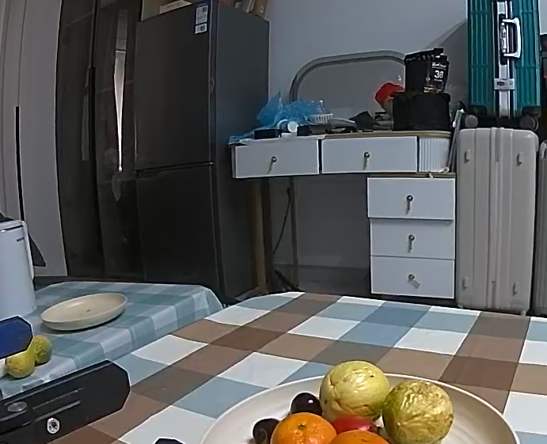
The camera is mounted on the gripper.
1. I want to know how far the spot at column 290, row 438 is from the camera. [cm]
around 26.9 cm
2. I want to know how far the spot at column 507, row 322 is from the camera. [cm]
around 52.2 cm
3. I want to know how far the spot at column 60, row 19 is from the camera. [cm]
around 285.5 cm
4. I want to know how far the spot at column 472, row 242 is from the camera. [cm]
around 175.1 cm
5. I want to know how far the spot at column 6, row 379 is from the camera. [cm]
around 69.3 cm
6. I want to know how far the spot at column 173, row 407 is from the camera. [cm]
around 39.4 cm
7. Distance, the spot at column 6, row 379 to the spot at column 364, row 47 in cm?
around 221.4 cm
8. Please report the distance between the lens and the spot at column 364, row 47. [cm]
around 237.8 cm
